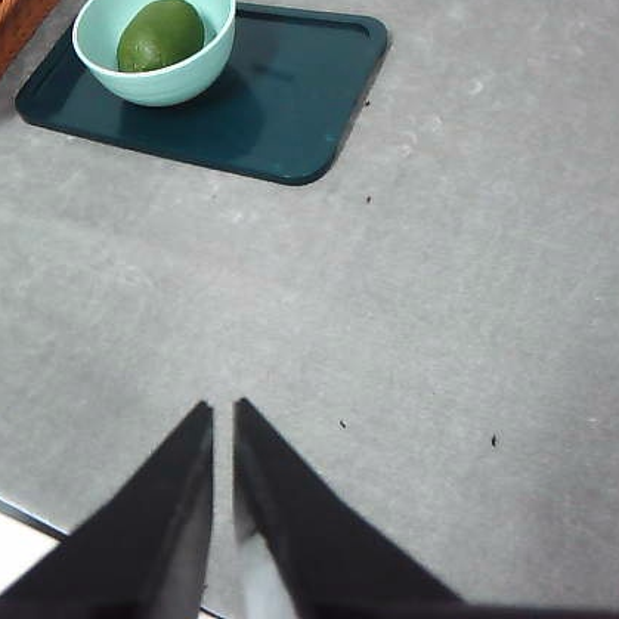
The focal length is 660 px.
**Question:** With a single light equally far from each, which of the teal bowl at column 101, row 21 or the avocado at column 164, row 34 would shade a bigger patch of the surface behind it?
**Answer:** the teal bowl

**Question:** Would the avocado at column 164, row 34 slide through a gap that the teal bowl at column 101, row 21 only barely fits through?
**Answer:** yes

